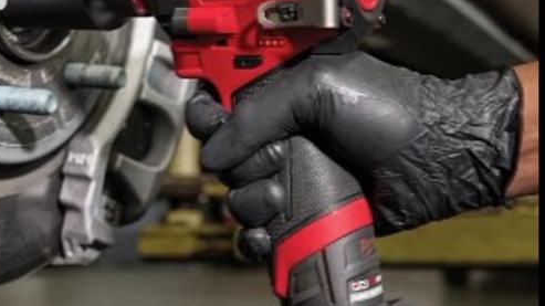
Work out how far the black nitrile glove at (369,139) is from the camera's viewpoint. The black nitrile glove at (369,139) lies at roughly 90.6 centimeters from the camera.
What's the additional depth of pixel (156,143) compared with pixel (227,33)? Pixel (156,143) is more remote from the camera than pixel (227,33) by 21.0 centimeters.
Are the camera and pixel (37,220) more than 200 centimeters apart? No.
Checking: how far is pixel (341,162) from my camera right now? Judging by eye, pixel (341,162) is 92.2 centimeters from the camera.
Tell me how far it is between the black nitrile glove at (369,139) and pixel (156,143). Going straight from the black nitrile glove at (369,139) to pixel (156,143) covers 24.7 centimeters.
